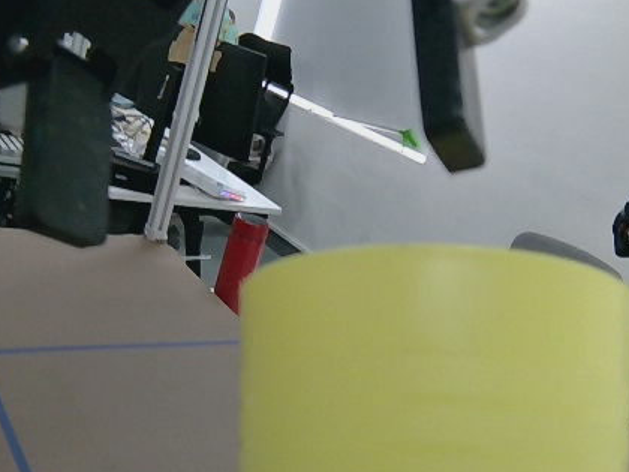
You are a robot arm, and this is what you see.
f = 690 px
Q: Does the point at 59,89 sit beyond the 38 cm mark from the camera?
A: no
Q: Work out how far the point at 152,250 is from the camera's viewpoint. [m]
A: 1.308
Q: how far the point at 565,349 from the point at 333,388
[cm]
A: 3.8
